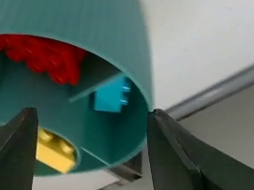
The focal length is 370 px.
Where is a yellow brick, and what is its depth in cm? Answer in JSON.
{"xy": [55, 152], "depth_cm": 19.8}
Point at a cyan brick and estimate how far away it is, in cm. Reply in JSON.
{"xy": [113, 95], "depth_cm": 26.3}
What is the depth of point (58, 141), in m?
0.205
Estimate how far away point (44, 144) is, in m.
0.196
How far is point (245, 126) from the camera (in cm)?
38.0
